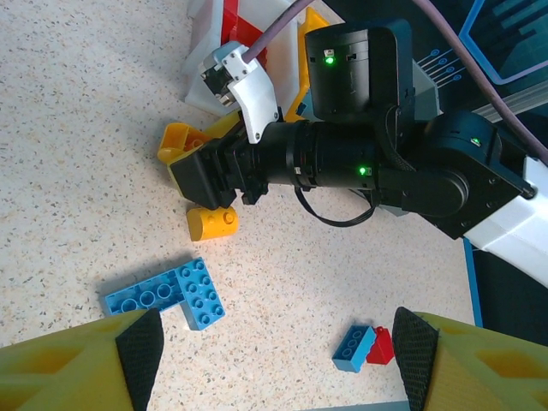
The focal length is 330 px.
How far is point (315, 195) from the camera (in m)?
0.495
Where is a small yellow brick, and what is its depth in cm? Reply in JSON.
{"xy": [211, 223], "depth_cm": 33.7}
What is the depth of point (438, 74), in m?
0.816
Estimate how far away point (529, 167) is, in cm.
21.8
